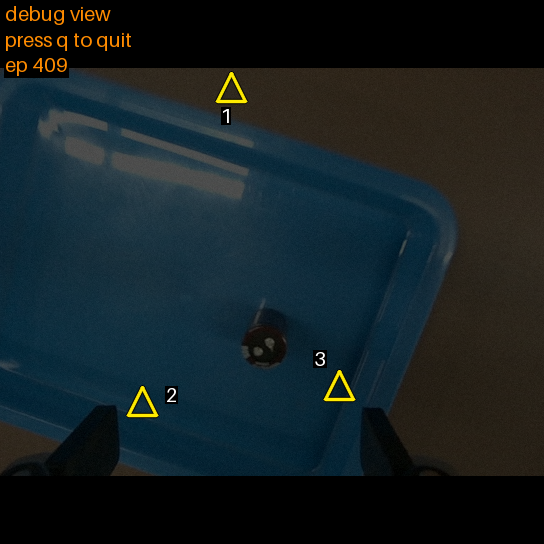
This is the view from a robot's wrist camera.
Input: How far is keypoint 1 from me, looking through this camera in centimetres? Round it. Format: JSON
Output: {"estimate_cm": 29}
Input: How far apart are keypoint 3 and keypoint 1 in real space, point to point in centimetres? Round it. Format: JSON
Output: {"estimate_cm": 23}
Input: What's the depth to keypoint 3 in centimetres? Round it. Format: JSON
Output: {"estimate_cm": 32}
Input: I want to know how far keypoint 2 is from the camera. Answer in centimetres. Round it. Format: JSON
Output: {"estimate_cm": 33}
